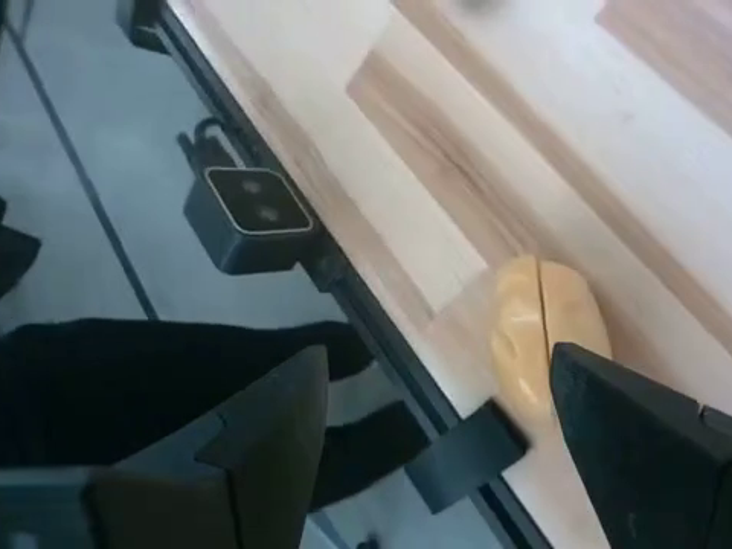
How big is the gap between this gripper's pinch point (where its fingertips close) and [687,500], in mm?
54

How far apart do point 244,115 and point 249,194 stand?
0.262ft

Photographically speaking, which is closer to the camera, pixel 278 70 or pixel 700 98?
pixel 700 98

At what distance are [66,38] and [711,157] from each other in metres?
2.84

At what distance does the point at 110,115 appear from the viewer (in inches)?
82.93

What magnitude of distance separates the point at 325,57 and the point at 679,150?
6.53 inches

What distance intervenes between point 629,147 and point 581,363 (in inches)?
4.16

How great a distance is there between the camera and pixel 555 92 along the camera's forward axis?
17.7 cm

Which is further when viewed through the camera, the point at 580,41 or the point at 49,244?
the point at 49,244

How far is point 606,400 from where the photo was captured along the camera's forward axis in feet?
0.26

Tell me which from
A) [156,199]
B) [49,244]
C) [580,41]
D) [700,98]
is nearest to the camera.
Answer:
[700,98]

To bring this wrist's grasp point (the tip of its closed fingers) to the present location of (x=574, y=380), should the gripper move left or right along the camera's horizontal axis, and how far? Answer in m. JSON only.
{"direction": "right", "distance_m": 0.022}

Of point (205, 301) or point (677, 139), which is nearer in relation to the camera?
point (677, 139)

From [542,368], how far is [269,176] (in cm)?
16.3

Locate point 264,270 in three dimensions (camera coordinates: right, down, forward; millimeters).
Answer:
(-47, -2, 237)

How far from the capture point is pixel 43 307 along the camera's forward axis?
2.67m

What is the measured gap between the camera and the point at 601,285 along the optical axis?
17.1 cm

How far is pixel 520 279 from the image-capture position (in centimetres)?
15.8

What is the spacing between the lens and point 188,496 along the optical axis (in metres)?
0.05

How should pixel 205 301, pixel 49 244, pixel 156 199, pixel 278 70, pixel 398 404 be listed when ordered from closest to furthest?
pixel 398 404
pixel 278 70
pixel 205 301
pixel 156 199
pixel 49 244

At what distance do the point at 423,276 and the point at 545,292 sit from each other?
0.241 feet

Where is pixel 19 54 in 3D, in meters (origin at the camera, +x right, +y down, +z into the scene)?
(-1.799, -1.145, 2.668)

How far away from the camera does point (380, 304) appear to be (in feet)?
0.77

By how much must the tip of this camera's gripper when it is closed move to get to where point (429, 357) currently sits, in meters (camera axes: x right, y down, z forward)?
(0.011, 0.018, 0.110)

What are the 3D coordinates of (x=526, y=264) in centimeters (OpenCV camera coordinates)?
(5.3, -0.3, 16.1)

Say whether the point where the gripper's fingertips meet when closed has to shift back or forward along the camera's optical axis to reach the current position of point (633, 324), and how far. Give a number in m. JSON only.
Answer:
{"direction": "forward", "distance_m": 0.057}

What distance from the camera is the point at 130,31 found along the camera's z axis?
1.139 ft
